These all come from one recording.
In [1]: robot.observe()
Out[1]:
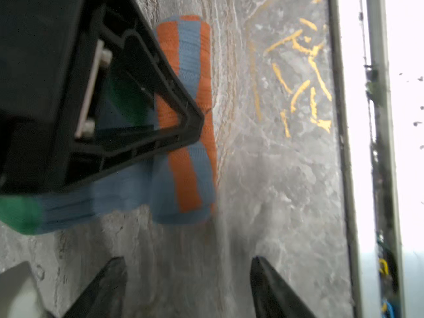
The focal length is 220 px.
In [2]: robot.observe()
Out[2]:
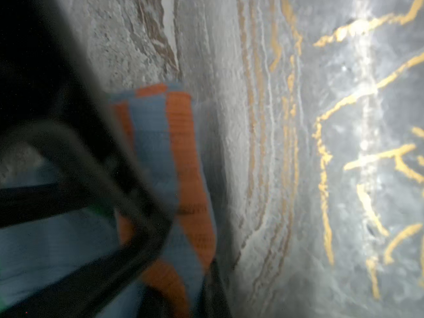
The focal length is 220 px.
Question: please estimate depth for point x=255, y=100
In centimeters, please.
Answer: Roughly 8.7cm.

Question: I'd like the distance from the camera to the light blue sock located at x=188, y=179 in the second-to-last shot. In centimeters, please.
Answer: 11.5cm or so.

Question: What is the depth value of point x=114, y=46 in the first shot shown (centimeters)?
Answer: It's about 6.9cm away.

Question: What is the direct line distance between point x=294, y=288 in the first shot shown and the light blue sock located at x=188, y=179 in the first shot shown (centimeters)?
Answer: About 9.1cm, straight-line.

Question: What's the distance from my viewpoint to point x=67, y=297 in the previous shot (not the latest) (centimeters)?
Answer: Roughly 19.0cm from the viewpoint.

